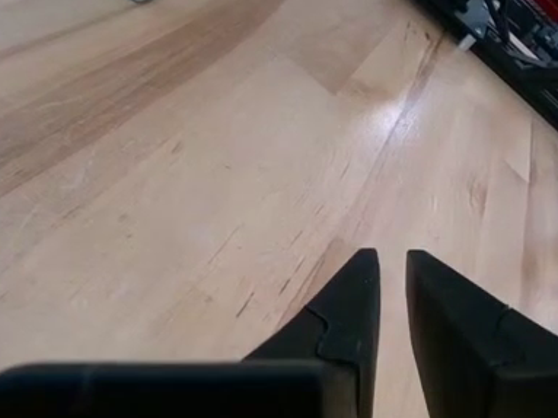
Query: 30 centimeters: is the spot at (139, 38) farther than that from the camera?
Result: Nope
Query: How much distance separates the camera from the spot at (98, 115)?
Result: It's roughly 21.8 centimeters from the lens.
Query: What's the camera depth reading for the spot at (401, 29)?
Result: 43.8 centimeters or so.
Query: Looking at this photo, would you say the spot at (306, 340) is nearer to the camera than the spot at (67, 214)?
Result: Yep
Query: In the actual world, the spot at (306, 340) is how far from the spot at (139, 38)?
Result: Estimated: 23.2 centimeters.
Query: how far between the spot at (401, 29) and the spot at (98, 115)
Result: It comes to 32.3 centimeters.
Query: How far away from the viewer does the spot at (431, 143) sit?
Result: The spot at (431, 143) sits about 35.0 centimeters away.
Query: From where this photo was taken, how far away is the spot at (93, 313)?
Result: It's 17.3 centimeters away.
